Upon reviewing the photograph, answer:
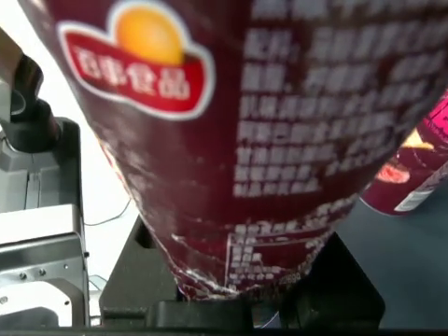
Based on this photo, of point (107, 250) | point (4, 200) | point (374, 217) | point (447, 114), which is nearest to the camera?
point (447, 114)

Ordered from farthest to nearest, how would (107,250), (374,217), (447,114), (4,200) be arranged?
(107,250), (4,200), (374,217), (447,114)

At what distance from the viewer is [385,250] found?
0.980ft

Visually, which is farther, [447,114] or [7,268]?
[7,268]

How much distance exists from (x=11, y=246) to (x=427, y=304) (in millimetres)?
492

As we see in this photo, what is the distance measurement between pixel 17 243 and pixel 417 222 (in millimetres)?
500

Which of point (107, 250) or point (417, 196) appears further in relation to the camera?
point (107, 250)

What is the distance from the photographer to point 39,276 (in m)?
0.42

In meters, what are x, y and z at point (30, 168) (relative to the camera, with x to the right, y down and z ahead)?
(-0.330, 0.001, 0.492)

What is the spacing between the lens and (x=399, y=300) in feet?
0.89

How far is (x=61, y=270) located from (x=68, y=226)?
64 mm

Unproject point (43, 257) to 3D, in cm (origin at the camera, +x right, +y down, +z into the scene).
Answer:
(-26.6, 13.2, 42.6)

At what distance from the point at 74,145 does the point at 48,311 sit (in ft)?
0.94

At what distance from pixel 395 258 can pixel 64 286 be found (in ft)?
1.33

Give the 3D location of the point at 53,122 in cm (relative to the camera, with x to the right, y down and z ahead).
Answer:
(-29.9, -8.0, 51.0)

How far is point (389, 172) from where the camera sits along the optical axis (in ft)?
0.97

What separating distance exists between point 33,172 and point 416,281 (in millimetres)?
540

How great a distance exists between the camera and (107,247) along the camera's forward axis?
1.16 metres

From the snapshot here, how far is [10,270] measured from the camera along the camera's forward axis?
16.21 inches

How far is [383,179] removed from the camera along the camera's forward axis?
30.1 cm

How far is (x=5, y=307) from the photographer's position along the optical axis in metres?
0.37

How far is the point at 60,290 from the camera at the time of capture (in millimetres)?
397
